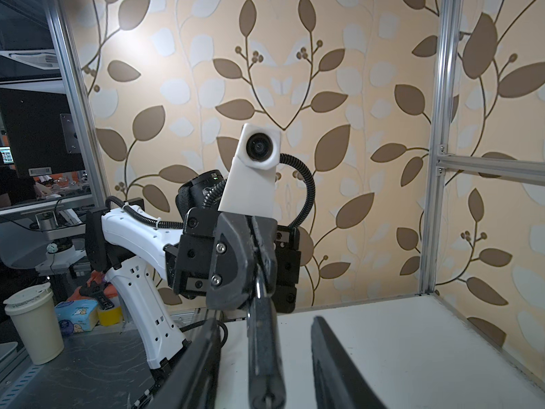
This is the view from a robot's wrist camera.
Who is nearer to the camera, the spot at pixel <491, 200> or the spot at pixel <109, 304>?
the spot at pixel <491, 200>

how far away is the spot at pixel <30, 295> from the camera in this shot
0.592 m

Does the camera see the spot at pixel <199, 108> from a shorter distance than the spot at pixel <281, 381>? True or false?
false

